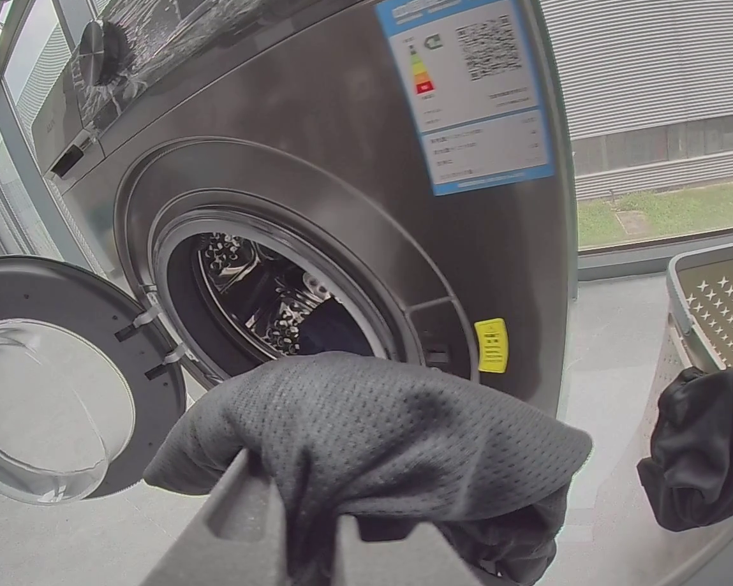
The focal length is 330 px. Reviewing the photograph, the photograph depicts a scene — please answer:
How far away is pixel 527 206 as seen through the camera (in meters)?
0.178

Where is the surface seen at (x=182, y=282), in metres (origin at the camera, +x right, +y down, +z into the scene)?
(-0.248, -0.009, 0.408)

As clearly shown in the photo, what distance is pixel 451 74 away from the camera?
0.146m

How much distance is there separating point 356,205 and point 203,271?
13.22 inches

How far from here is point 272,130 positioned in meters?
0.194

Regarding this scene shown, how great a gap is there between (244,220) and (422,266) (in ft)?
0.485

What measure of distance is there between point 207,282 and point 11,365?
0.320 metres

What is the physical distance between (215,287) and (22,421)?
38.6cm

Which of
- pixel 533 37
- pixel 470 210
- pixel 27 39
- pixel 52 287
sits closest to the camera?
pixel 533 37

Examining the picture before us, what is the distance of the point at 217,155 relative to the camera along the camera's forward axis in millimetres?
223

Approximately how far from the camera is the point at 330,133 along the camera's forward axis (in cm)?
18.5

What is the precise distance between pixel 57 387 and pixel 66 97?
37.5cm

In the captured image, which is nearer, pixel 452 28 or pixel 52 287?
pixel 452 28

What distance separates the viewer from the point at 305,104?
0.581 ft

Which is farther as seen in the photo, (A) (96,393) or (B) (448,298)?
(A) (96,393)

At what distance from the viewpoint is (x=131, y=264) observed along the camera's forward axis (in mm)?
388

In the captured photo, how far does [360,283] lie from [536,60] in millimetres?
191

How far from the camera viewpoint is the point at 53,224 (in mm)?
1698

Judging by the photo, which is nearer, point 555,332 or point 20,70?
point 555,332

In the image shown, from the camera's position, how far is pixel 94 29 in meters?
0.158

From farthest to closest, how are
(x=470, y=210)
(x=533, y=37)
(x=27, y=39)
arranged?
1. (x=27, y=39)
2. (x=470, y=210)
3. (x=533, y=37)

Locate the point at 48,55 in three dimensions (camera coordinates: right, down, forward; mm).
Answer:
(-1683, -1247, 957)

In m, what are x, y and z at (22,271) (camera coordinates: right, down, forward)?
(-0.443, -0.008, 0.288)
